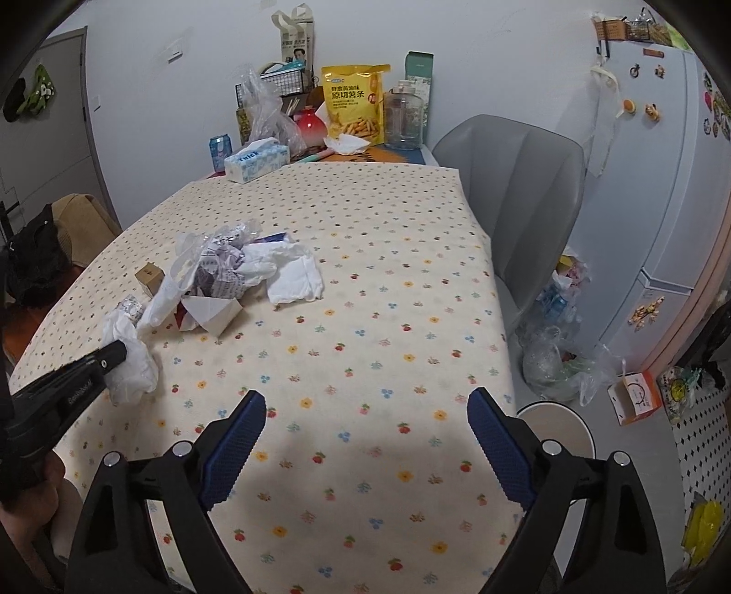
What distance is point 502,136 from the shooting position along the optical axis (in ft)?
2.094

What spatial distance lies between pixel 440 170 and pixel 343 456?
0.599 metres

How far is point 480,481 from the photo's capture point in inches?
5.44

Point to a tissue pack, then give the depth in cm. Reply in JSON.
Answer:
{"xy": [257, 160], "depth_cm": 53.0}

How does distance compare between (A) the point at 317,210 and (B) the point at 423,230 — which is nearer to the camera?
(B) the point at 423,230

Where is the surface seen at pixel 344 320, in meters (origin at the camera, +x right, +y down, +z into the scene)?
(-0.017, 0.006, 0.238)

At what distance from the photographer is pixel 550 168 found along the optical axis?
1.768 feet

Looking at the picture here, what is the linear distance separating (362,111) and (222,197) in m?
0.518

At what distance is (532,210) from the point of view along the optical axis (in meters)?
0.620

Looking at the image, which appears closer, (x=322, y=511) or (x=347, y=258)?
(x=322, y=511)

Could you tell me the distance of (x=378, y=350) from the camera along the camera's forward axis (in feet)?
0.704

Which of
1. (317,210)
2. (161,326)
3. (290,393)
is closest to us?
(290,393)

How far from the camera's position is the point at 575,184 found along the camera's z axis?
470mm

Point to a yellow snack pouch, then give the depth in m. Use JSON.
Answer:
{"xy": [354, 108], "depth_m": 0.685}

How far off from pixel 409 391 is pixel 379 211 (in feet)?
0.951

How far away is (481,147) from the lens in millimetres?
683

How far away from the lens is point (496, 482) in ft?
0.447

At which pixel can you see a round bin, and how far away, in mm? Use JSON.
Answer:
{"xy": [562, 425], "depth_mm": 493}

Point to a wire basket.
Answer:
(283,82)

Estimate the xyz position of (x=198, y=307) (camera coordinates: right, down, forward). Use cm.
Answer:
(-12.8, -0.4, 18.8)

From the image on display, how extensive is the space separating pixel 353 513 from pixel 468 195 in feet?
2.798

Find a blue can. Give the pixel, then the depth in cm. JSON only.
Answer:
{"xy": [220, 149], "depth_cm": 62.1}

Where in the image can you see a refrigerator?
[654,192]
